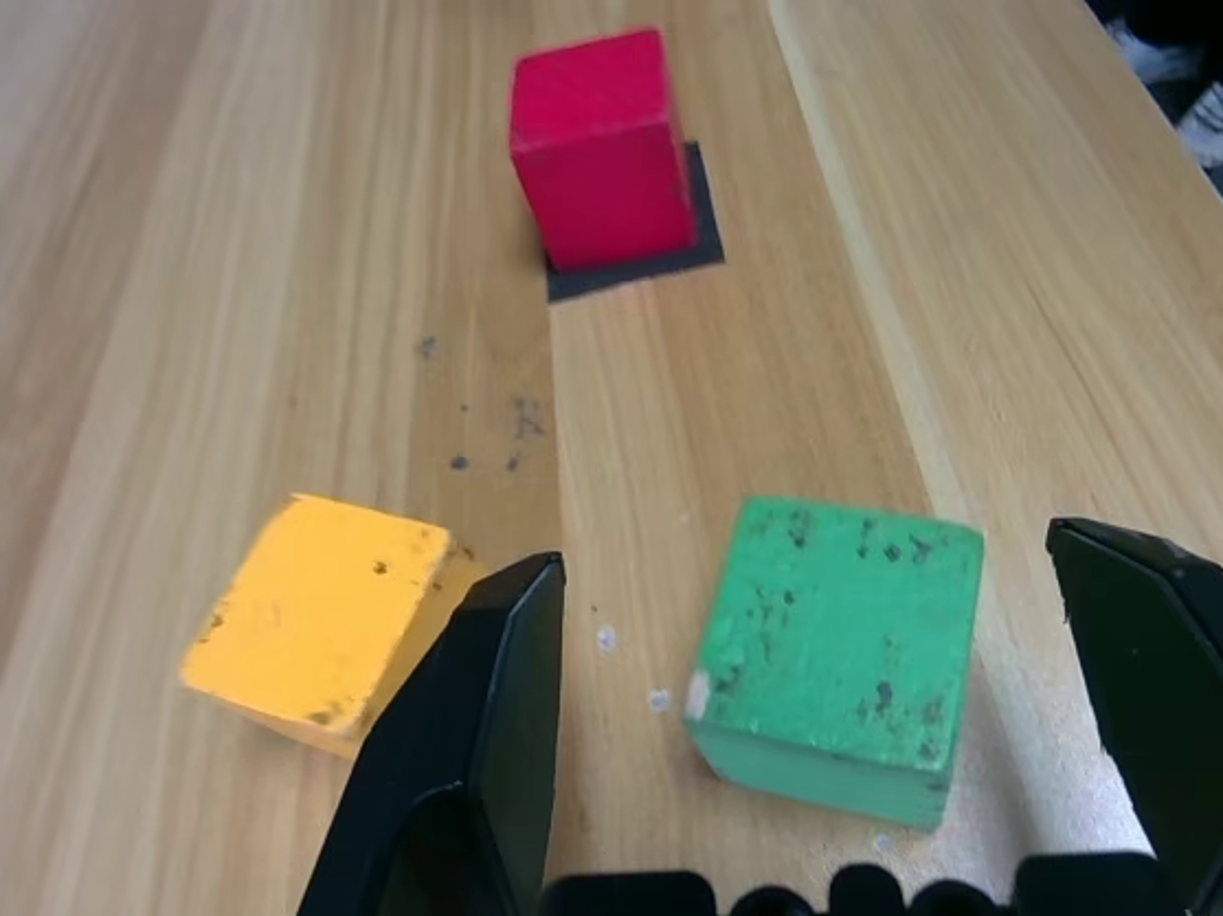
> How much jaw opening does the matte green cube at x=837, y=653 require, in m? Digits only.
0.039
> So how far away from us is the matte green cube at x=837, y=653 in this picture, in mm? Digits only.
128
